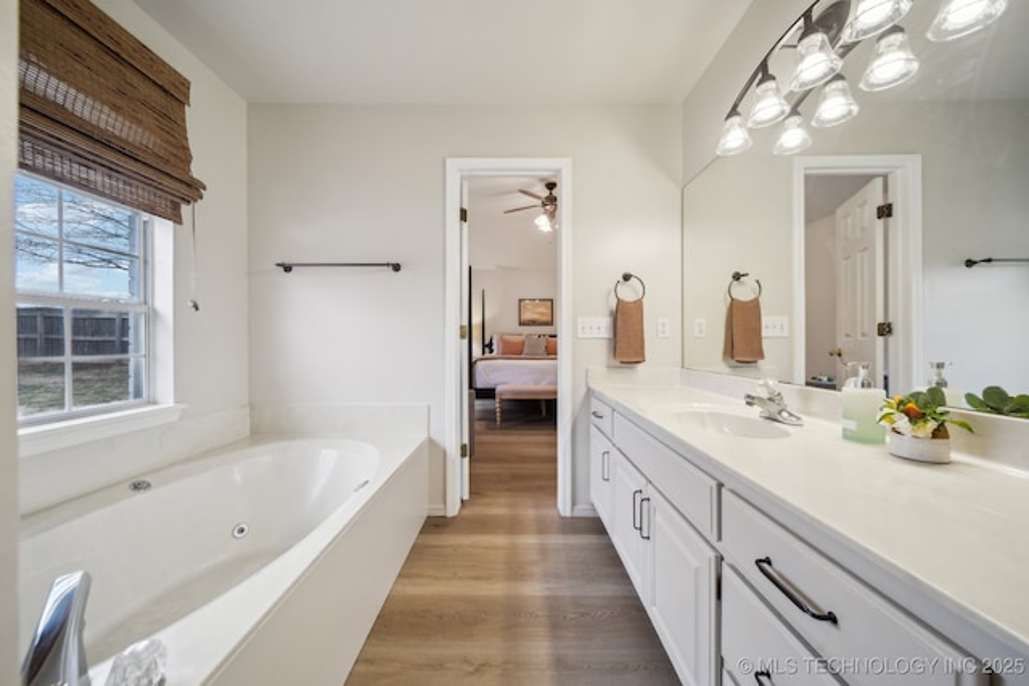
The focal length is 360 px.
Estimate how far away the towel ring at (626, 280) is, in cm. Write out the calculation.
Opposite edges: (614, 288), (645, 288)
Real size ≈ 18.0 cm
Size in pixels = 645 - 614 = 31 px
Depth = focal length · real size / size in pixels = 360 · 18.0 / 31 = 209.0 cm
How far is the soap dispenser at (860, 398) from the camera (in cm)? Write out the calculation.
Opposite edges: (863, 362), (863, 443)
Real size ≈ 21.2 cm
Size in pixels = 443 - 362 = 81 px
Depth = focal length · real size / size in pixels = 360 · 21.2 / 81 = 94.2 cm
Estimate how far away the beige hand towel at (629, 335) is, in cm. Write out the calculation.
Opposite edges: (629, 300), (629, 364)
Real size ≈ 35.5 cm
Size in pixels = 364 - 300 = 64 px
Depth = focal length · real size / size in pixels = 360 · 35.5 / 64 = 199.7 cm
